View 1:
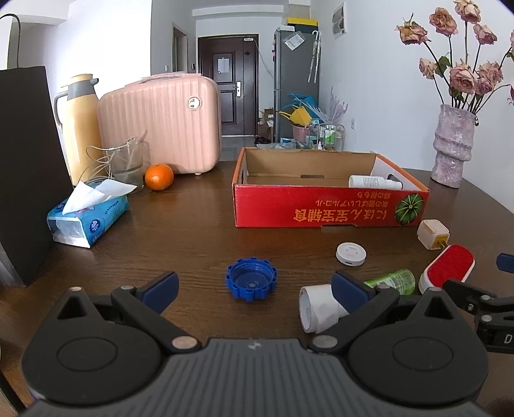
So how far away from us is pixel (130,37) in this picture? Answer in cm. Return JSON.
{"value_cm": 190.9}
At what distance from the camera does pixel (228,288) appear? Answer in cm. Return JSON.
{"value_cm": 25.9}
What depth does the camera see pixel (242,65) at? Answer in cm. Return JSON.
{"value_cm": 402.8}
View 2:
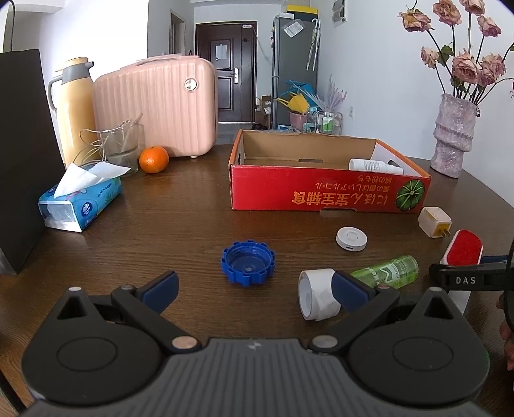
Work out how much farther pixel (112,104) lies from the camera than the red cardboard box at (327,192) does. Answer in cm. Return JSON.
{"value_cm": 10.8}
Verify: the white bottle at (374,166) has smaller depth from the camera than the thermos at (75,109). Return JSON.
{"value": true}
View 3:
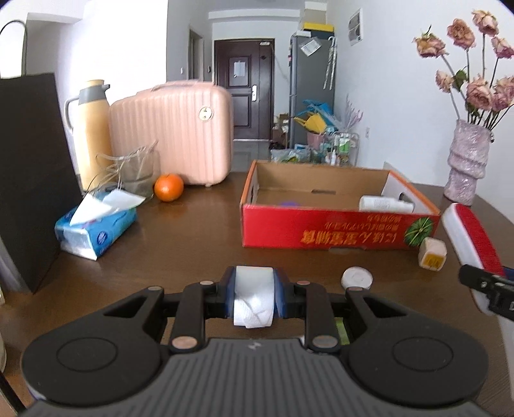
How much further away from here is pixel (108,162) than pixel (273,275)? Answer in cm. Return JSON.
{"value_cm": 41.6}
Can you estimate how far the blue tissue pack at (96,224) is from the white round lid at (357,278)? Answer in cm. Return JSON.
{"value_cm": 38.9}
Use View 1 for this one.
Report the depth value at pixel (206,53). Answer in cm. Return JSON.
{"value_cm": 387.5}
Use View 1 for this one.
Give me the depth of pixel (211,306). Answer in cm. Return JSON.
{"value_cm": 23.5}
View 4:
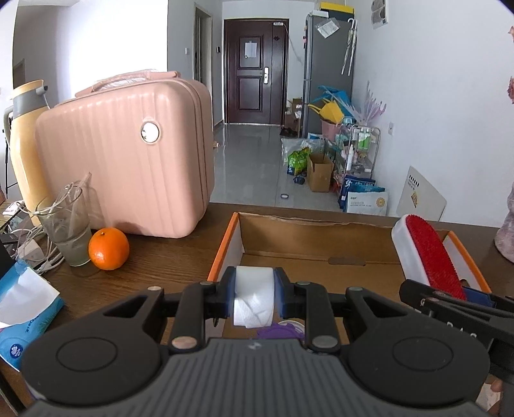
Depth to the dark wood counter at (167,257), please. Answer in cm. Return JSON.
{"value_cm": 33.4}
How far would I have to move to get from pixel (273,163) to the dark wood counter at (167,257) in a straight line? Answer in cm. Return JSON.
{"value_cm": 253.9}
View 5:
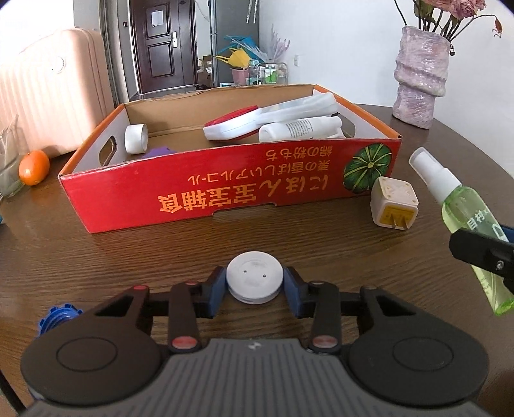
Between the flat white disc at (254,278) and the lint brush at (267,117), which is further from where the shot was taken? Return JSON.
{"value": "lint brush"}
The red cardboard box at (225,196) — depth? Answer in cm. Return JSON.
{"value_cm": 20.7}
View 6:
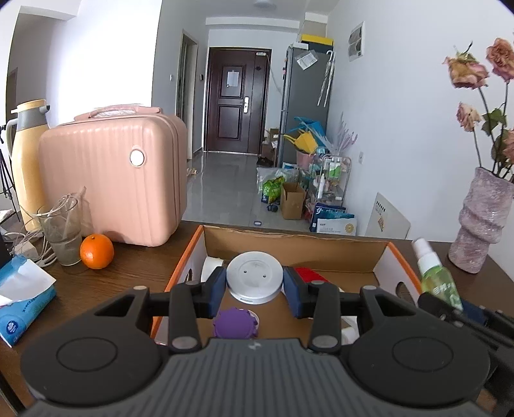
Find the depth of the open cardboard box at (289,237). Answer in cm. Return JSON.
{"value_cm": 38.3}
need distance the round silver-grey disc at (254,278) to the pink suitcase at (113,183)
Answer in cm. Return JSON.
{"value_cm": 32.9}
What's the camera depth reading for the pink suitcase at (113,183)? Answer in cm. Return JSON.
{"value_cm": 35.0}
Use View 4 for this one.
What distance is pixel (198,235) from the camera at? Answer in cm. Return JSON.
{"value_cm": 37.8}
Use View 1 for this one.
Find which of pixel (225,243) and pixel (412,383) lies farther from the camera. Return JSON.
{"value": "pixel (225,243)"}
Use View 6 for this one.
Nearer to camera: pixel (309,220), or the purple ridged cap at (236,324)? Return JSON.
{"value": "purple ridged cap at (236,324)"}
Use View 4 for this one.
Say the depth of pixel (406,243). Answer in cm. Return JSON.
{"value_cm": 17.9}
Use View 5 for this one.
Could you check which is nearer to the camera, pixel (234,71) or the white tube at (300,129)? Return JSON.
{"value": "white tube at (300,129)"}
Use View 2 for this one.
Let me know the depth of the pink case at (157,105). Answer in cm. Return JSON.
{"value_cm": 46.0}
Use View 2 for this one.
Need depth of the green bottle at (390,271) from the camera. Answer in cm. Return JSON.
{"value_cm": 20.4}
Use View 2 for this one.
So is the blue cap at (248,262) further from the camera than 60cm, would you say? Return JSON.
{"value": false}
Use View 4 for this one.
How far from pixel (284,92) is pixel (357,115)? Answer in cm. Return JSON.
{"value_cm": 261.6}
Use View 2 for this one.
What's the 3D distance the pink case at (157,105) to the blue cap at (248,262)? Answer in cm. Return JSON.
{"value_cm": 41.3}
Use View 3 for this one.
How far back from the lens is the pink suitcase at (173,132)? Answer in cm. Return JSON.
{"value_cm": 49.3}
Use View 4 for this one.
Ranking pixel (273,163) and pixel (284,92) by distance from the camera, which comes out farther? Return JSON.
{"value": "pixel (284,92)"}
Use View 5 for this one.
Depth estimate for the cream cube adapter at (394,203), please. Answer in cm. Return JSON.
{"value_cm": 19.0}
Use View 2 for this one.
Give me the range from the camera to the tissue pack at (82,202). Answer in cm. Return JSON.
{"value_cm": 28.9}
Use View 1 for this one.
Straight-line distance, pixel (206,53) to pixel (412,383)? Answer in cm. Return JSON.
{"value_cm": 508.8}
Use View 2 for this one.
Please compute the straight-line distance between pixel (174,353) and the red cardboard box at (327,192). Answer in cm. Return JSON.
{"value_cm": 31.3}
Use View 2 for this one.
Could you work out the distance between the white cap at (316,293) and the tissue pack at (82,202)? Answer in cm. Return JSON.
{"value_cm": 33.4}
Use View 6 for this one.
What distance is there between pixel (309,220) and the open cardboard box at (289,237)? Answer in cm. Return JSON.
{"value_cm": 180.5}
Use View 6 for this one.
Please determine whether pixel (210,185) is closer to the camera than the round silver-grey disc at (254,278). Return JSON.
{"value": false}
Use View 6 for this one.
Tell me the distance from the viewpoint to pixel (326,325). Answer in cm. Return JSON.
{"value_cm": 6.8}
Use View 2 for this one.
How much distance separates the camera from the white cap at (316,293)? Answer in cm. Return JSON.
{"value_cm": 17.6}
